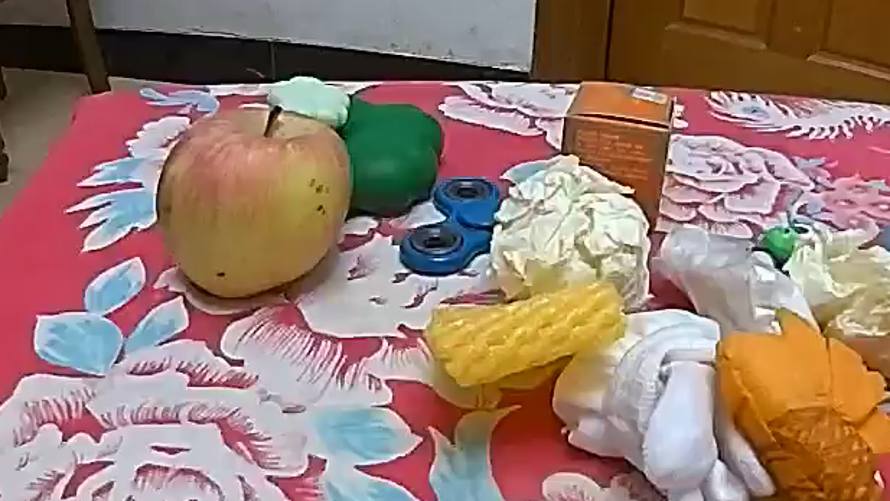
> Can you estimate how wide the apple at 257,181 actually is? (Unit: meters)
0.069
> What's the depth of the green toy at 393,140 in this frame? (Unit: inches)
15.3
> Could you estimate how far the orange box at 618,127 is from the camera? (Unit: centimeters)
35.3
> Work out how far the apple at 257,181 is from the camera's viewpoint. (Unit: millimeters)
293
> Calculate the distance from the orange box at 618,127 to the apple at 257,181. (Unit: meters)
0.147
